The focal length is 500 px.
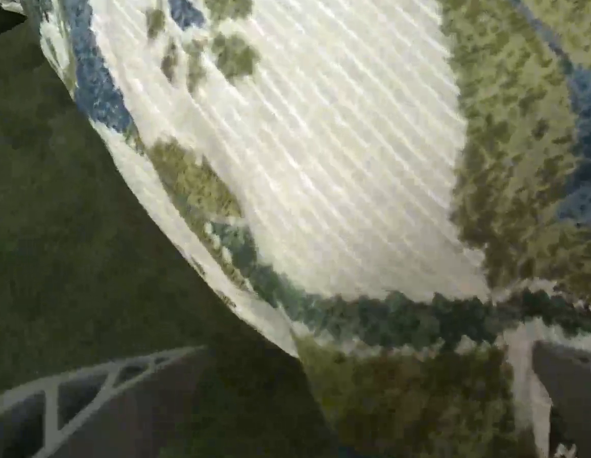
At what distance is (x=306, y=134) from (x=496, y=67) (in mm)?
36

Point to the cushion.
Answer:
(423,455)

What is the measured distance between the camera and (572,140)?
3.28 inches

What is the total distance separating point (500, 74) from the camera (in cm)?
8.0

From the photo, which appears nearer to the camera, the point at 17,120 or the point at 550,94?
the point at 550,94

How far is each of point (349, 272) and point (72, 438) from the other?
0.052 metres

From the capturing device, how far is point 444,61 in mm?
82

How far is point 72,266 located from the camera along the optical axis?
239 mm

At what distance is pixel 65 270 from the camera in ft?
0.781

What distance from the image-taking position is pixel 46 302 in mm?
230

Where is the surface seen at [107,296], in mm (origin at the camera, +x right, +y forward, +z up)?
(-85, 228, -30)

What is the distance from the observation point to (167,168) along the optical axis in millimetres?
122

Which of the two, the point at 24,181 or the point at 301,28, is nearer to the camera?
the point at 301,28

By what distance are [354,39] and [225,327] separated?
0.512 feet

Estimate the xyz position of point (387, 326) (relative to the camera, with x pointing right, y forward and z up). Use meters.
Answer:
(0.017, 0.092, -0.018)

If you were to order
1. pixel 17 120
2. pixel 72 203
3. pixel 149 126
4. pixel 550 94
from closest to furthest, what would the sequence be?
pixel 550 94, pixel 149 126, pixel 72 203, pixel 17 120

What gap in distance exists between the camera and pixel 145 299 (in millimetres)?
225
